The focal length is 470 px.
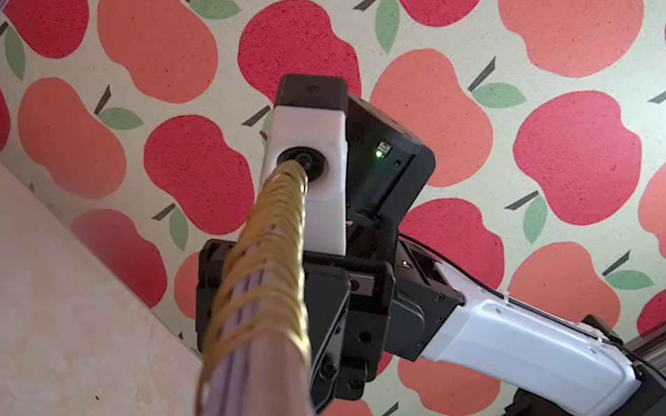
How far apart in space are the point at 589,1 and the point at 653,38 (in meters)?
0.09

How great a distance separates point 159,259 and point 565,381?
57.0 cm

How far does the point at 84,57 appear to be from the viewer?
2.106 feet

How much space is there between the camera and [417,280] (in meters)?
0.33

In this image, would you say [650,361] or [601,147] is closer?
[601,147]

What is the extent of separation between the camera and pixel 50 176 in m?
0.68

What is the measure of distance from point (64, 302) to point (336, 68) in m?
0.46

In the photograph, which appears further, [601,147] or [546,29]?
[601,147]

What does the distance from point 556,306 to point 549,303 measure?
0.01 m

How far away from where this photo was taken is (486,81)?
69.5 centimetres

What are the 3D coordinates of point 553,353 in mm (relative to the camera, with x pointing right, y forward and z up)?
(162, 393, -106)

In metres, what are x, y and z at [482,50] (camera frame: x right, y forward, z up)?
(0.184, 0.683, 0.188)

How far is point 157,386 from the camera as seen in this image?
58.1 centimetres

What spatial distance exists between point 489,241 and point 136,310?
53.4 centimetres

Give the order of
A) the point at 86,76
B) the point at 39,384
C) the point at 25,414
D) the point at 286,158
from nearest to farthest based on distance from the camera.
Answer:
the point at 286,158 < the point at 25,414 < the point at 39,384 < the point at 86,76

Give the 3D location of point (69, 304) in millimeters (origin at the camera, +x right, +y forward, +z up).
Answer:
(-332, 534, -113)

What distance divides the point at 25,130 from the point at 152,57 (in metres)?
0.23

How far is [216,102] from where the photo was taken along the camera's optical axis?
673 millimetres

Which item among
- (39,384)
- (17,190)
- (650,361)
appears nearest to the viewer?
(39,384)

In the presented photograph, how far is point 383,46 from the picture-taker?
0.67 meters

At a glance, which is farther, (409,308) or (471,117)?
(471,117)

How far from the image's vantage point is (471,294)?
1.188 feet

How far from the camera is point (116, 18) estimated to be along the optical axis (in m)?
0.63
